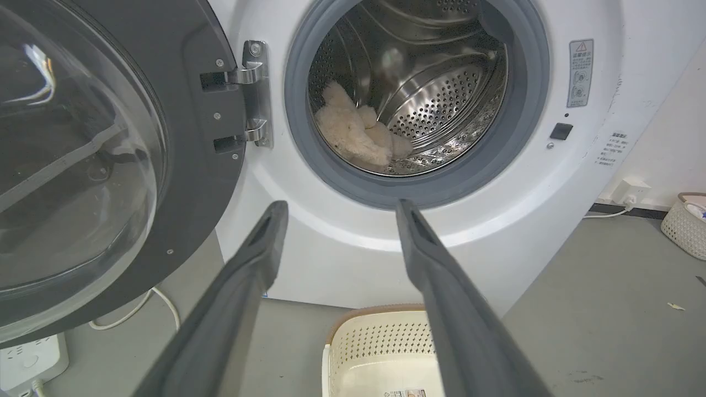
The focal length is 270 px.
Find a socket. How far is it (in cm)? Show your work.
Position in the image: (633, 188)
Endpoints: (621, 204), (639, 180)
Size in pixels = sqrt((639 - 621)**2 + (204 - 180)**2) = 30 px
True size ~ 10.4 cm
Distance from the camera = focal length * true size / size in pixels = 270 * 10.4 / 30 = 93.6 cm
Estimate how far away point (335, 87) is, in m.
0.527
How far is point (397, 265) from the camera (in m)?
0.501
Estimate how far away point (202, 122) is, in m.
0.300
